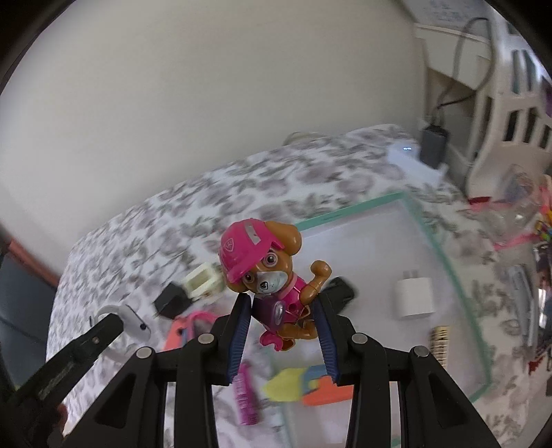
Operator: Distance, the point at x=178, y=221 to the tray seen at x=449, y=269, in millimeters?
Robot: That's roughly 478 mm.
Operator: I want to know how far the point at x=178, y=221 is from the camera. I need it in millimeters.
Robot: Its depth is about 413 mm.
Operator: Checking: how far is the tray seen at x=449, y=269 from my camera right now, in millimeters?
Robot: About 195 mm from the camera.
Operator: Ranking the point at x=287, y=248 and the point at x=377, y=105 by distance from the camera, which comes out farther?
Robot: It would be the point at x=377, y=105.
Operator: Pick the farther one: the point at x=393, y=140 or the point at x=234, y=160.
Robot: The point at x=234, y=160, it's more distant.
